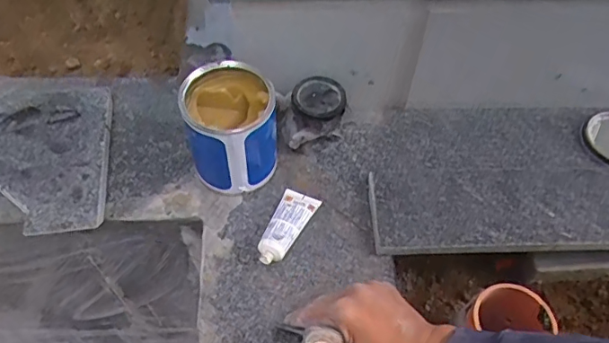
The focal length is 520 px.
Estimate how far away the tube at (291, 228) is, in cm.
58.4
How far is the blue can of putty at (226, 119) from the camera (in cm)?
59.2
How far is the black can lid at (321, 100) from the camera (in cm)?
62.6
